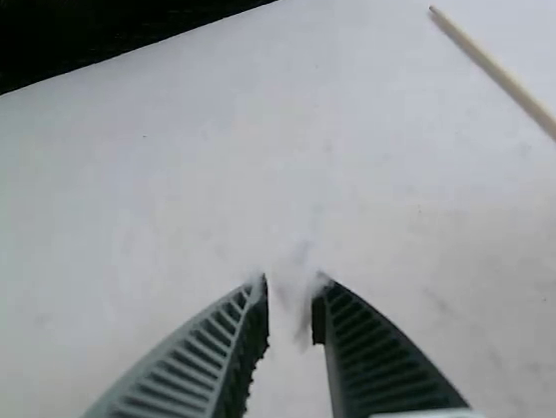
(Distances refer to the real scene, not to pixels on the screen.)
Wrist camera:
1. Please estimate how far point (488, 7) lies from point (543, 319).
21.2 cm
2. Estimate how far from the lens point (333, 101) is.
27.3 cm
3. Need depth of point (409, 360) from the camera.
9.5 cm
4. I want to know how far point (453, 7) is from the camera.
29.9 cm
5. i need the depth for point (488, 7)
29.3 cm
